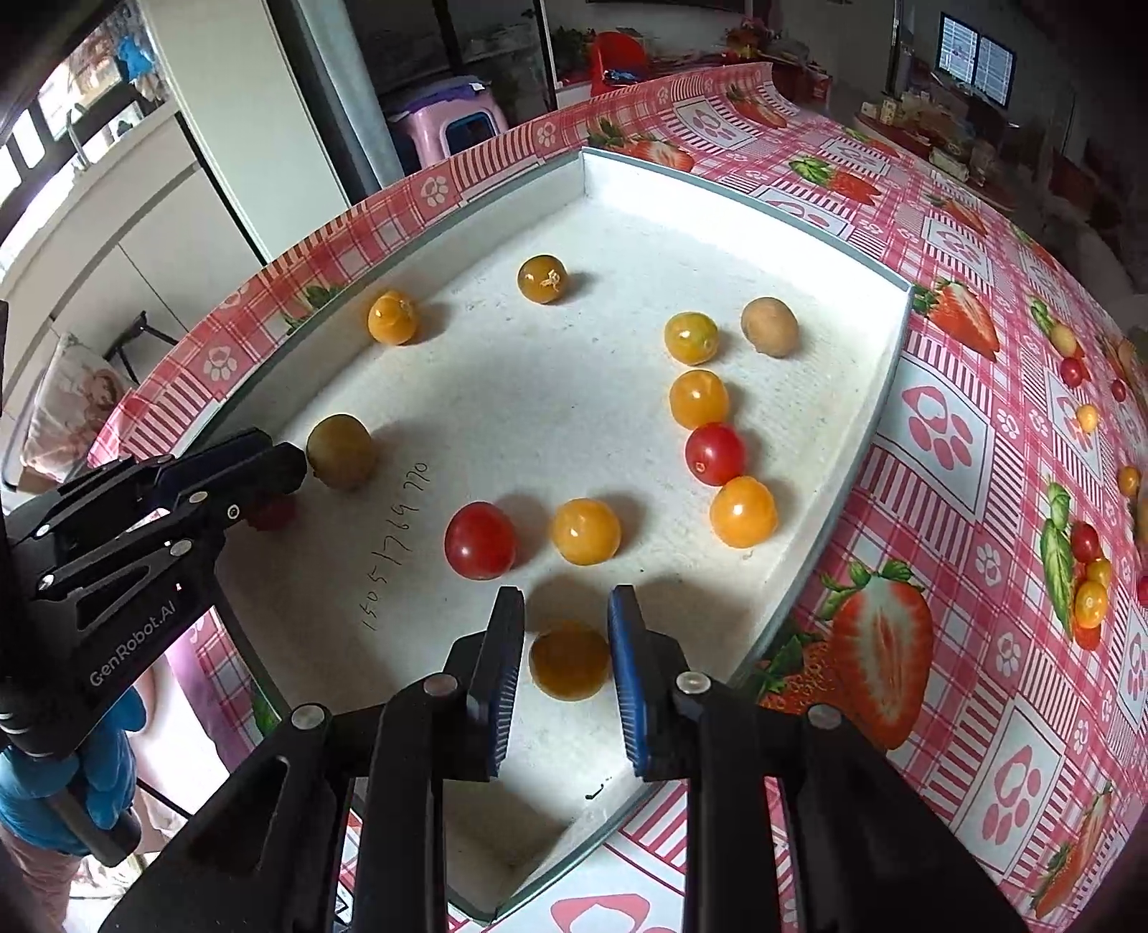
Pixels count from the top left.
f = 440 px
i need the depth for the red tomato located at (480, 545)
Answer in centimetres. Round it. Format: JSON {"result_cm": 13}
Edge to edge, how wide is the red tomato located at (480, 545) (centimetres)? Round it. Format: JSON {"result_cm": 2}
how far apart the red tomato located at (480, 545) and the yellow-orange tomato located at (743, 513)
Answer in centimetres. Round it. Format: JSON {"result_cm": 8}
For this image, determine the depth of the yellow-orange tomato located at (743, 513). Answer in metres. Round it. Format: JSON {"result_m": 0.12}
